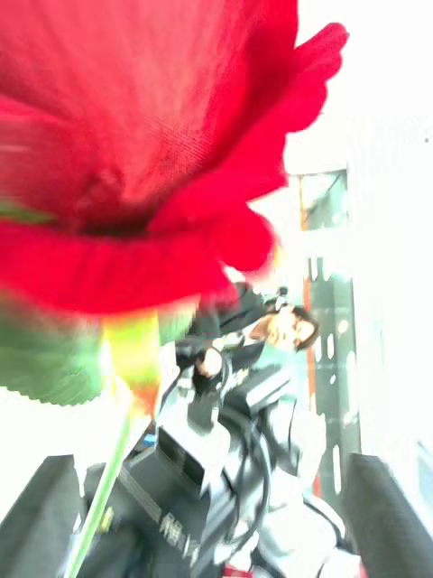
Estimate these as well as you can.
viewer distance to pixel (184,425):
228mm.
